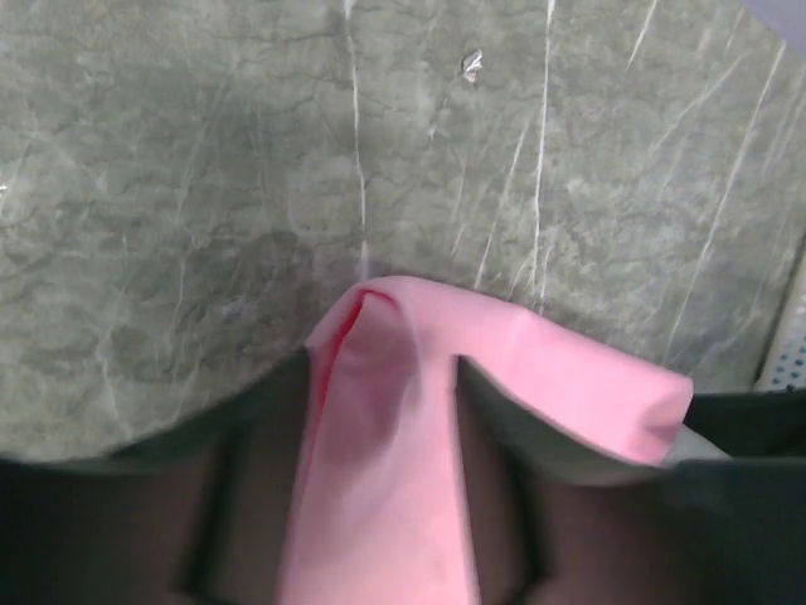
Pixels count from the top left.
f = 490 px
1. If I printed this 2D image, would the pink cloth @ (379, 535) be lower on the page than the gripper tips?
Yes.
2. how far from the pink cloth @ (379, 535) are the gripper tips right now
From the end effector fingertips to the pink cloth @ (379, 535) it is 78 mm.
